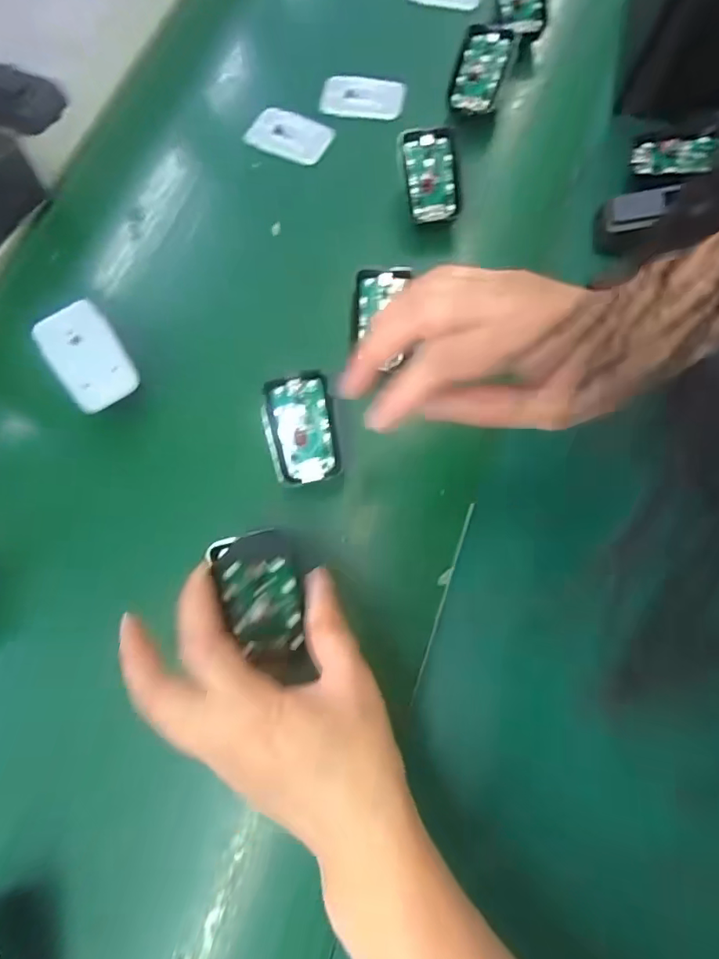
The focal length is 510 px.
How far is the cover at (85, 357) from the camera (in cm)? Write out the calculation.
Endpoints: (57, 311), (114, 405)
True span ~ 7.3 cm
Span in the image = sqrt((114 - 57)**2 + (405 - 311)**2) = 110 px
Distance = focal length * true span / span in the image = 510 * 7.3 / 110 = 33.8 cm
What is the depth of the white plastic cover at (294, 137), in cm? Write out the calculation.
Endpoints: (251, 124), (326, 151)
True span ~ 6.8 cm
Span in the image = sqrt((326 - 251)**2 + (151 - 124)**2) = 80 px
Distance = focal length * true span / span in the image = 510 * 6.8 / 80 = 43.4 cm
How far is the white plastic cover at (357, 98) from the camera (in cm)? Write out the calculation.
Endpoints: (321, 94), (404, 102)
True span ~ 7.3 cm
Span in the image = sqrt((404 - 321)**2 + (102 - 94)**2) = 83 px
Distance = focal length * true span / span in the image = 510 * 7.3 / 83 = 44.9 cm
